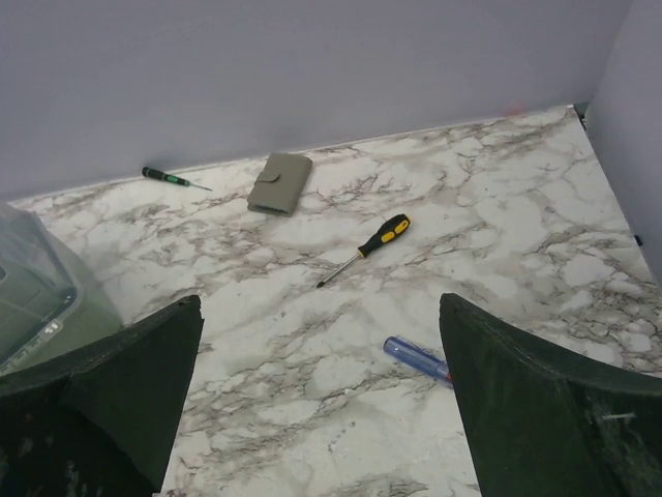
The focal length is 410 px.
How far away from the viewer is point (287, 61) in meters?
0.551

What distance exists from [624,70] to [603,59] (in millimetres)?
46

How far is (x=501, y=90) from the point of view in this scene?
0.606m

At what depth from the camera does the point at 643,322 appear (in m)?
0.456

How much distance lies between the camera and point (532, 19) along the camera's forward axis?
0.512m

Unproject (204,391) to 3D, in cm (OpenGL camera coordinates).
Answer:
(-16.7, -18.0, -51.7)

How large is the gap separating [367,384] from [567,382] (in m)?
0.435

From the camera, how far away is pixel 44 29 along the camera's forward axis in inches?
19.53

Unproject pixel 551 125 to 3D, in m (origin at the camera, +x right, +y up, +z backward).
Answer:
(0.333, 0.192, -0.615)

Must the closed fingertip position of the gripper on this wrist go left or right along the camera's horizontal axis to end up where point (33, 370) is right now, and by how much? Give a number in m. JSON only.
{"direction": "left", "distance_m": 0.055}

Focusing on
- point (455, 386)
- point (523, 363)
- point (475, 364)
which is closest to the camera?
point (523, 363)

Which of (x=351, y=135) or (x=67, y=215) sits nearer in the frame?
(x=351, y=135)

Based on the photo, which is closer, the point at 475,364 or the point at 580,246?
the point at 475,364

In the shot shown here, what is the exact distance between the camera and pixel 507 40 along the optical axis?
538 millimetres

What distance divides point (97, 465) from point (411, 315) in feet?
1.494

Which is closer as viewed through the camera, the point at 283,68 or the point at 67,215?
the point at 283,68

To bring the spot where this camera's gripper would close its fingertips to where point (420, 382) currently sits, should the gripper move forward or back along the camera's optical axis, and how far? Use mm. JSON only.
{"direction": "forward", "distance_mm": 323}

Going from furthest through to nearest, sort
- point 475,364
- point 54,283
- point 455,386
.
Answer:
point 54,283
point 455,386
point 475,364

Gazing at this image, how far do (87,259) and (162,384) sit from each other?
65.7cm

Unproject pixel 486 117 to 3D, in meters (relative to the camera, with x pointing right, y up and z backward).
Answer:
(0.245, 0.215, -0.649)

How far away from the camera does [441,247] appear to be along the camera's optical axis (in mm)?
551

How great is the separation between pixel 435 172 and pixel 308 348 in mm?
321

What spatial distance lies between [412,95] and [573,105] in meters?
0.260

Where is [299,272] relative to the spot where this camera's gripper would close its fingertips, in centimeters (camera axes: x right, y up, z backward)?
(-4.3, -1.1, -42.6)

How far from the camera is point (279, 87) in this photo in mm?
586

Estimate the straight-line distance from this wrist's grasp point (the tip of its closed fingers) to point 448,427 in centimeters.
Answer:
36.7

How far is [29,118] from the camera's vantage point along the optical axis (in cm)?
61.3
